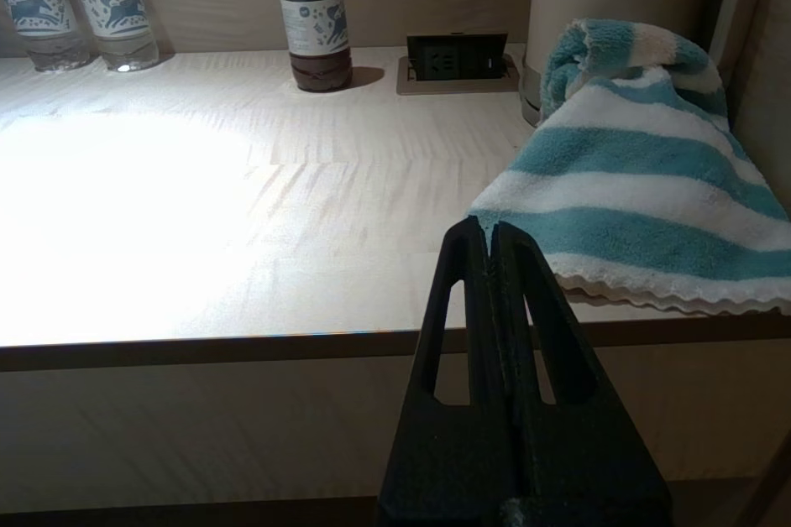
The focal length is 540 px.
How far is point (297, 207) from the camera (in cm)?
40.1
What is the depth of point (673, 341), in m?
0.302
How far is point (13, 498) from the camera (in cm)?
36.6
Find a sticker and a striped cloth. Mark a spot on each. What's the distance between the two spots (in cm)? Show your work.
Sticker: pixel (315, 18), depth ≈ 53.9 cm
Striped cloth: pixel (632, 187), depth ≈ 29.8 cm
Offset in the image plane ≈ 31.1 cm
Depth offset = 53.9 − 29.8 = 24.1 cm
Total distance = √(offset in the image plane² + depth offset²) = √(31.1² + 24.1²) = 39.3 cm
